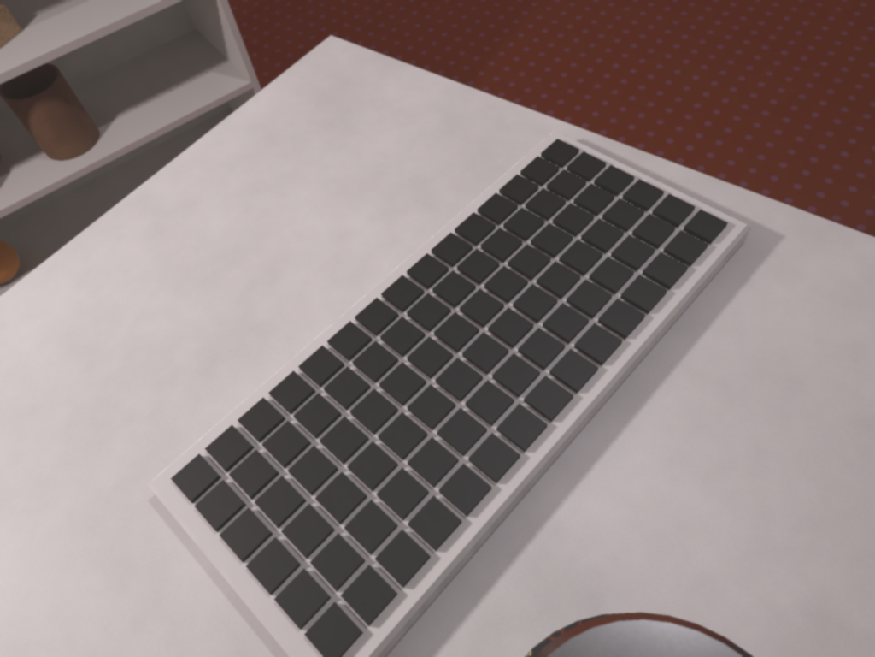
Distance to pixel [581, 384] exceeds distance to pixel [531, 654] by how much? About 5.3 in
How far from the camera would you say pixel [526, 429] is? About 11.3 in
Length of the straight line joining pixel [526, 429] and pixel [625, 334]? About 2.7 in
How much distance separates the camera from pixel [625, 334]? About 12.2 in
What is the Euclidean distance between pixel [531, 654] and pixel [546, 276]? About 8.0 in
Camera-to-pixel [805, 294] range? About 13.0 in
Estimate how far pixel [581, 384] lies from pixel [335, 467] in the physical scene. About 4.6 in
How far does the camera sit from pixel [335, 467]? About 11.3 in
